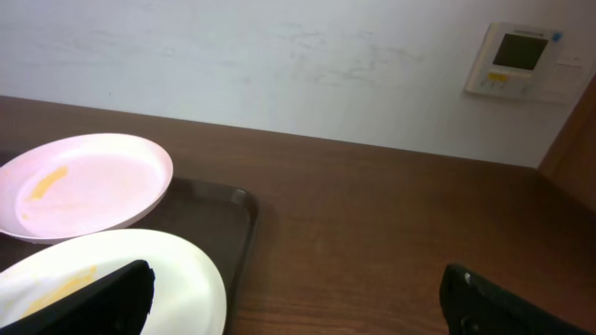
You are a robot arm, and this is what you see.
| distance the surface at column 68, row 107 to the surface at column 455, row 22 (m) | 0.75 |
| closest between the surface at column 125, row 226 and the surface at column 68, row 107 | surface at column 125, row 226 |
| direct distance the surface at column 21, row 156–the surface at column 125, row 226 (m) | 0.17 |
| distance from camera to the surface at column 348, row 70 (m) | 0.57 |
| nearer of the surface at column 594, row 165 and the surface at column 468, row 263 | surface at column 468, row 263 |
